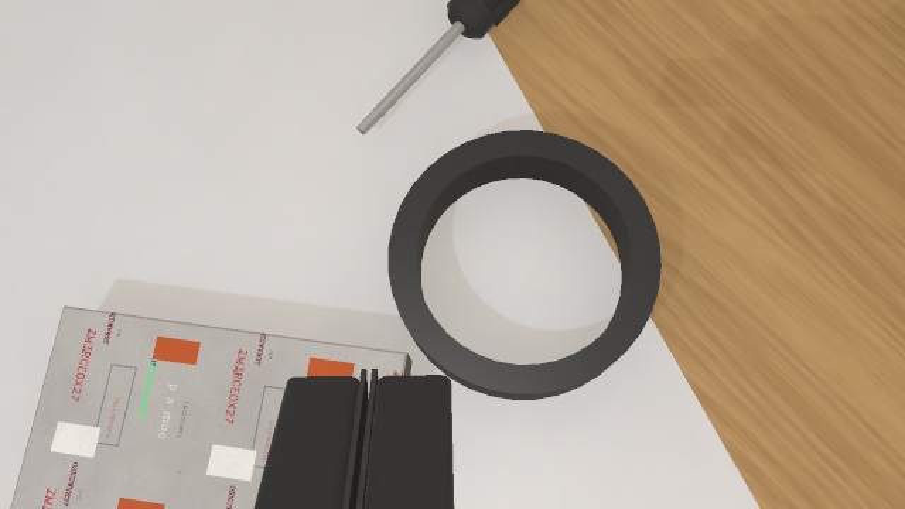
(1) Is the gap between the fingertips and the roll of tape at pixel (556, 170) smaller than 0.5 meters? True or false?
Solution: true
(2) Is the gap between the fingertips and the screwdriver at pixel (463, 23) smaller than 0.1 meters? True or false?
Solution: false
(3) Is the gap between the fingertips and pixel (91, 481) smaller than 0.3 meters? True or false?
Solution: true
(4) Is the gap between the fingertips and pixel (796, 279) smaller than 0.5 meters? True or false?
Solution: true
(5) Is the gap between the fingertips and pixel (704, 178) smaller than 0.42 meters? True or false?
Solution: true
